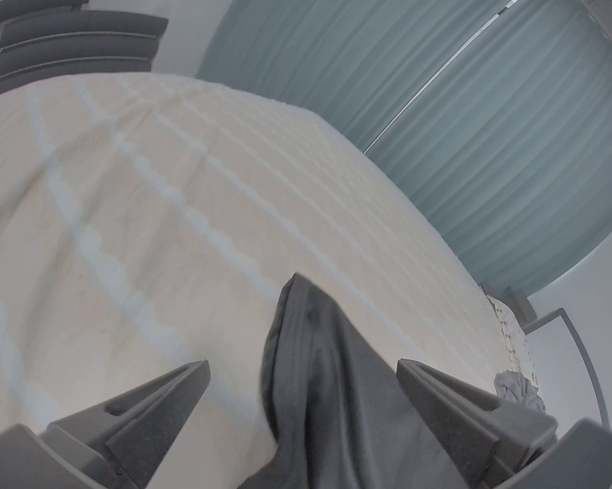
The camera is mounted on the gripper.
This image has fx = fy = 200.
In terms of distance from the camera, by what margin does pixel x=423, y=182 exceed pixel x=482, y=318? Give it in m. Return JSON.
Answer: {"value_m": 0.601}
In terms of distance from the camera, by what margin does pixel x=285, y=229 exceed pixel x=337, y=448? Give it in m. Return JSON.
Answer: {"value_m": 0.120}
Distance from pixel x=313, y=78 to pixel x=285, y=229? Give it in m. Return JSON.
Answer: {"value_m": 1.464}
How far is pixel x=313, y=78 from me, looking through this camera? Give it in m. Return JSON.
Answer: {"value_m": 1.168}
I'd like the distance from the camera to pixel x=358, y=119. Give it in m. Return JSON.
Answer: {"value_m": 1.185}
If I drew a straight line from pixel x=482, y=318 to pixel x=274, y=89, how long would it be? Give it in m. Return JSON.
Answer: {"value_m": 1.803}
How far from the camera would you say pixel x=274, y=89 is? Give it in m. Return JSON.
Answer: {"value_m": 1.292}
